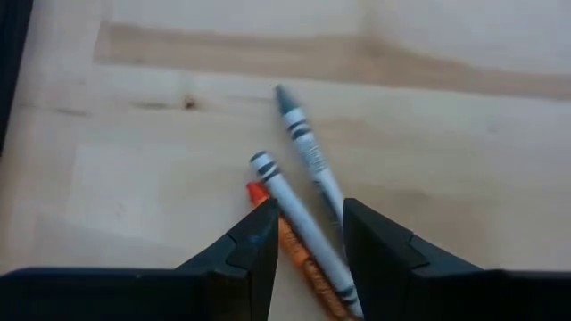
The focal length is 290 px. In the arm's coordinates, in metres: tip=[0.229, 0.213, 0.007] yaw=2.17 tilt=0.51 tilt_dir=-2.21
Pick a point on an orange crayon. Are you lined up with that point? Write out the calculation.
Orange crayon: at (299, 259)
Where the gripper would land: (317, 211)
Error right in the image: about -0.007 m
Error up in the image: about -0.019 m
Image right, in the arm's axes = (cos(yaw), sin(yaw)) = (cos(2.17), sin(2.17)) = (-0.564, 0.826)
Image up, in the arm's axes = (-sin(yaw), cos(yaw)) = (-0.826, -0.564)
Move = error right * image right + error up * image up = -0.007 * (-0.564, 0.826) + (-0.019) * (-0.826, -0.564) = (0.020, 0.005) m
Goal = tip + move = (0.229, 0.213) + (0.020, 0.005) = (0.249, 0.218) m
Distance to move = sqrt(0.020^2 + 0.005^2) = 0.021 m
Lined up (within 0.02 m)? 0.021 >= 0.02, so no
